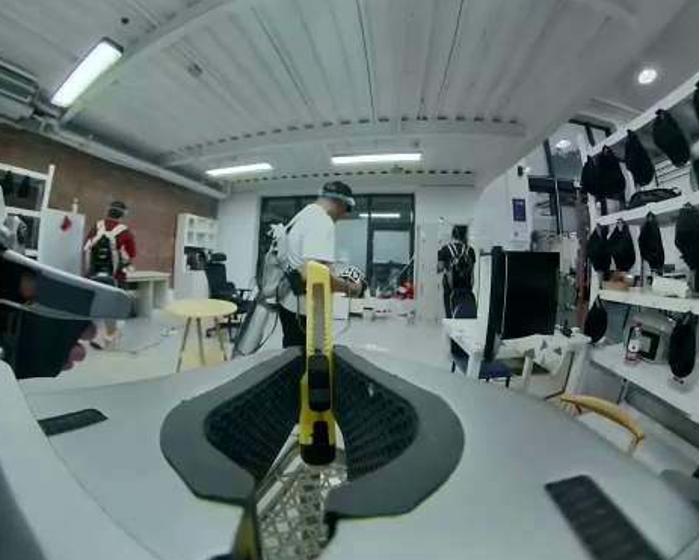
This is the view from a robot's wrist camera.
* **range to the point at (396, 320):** 4.2 m
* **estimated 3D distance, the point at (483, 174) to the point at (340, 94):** 3.2 m
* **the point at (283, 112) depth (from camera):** 2.2 m
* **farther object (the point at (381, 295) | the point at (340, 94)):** the point at (381, 295)
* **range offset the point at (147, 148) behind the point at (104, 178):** 0.5 m
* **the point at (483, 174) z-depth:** 3.8 m
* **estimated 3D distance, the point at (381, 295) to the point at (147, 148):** 5.2 m
